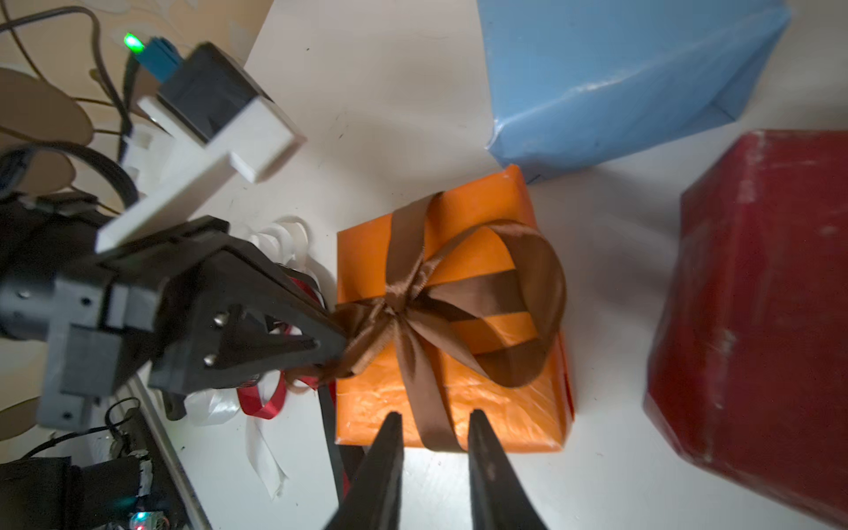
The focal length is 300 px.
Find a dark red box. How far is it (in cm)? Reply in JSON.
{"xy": [746, 402], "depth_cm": 10.8}
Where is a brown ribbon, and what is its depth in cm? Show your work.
Position in the image: (410, 315)
Endpoints: (386, 282), (539, 373)
Size in pixels = sqrt((539 - 386)**2 + (373 - 282)**2) = 178 px
Real size ~ 8.6 cm
Depth = focal length * real size / size in pixels = 300 * 8.6 / 178 = 14.5 cm
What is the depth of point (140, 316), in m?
0.113
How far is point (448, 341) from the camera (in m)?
0.145
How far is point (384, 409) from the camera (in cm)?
17.2
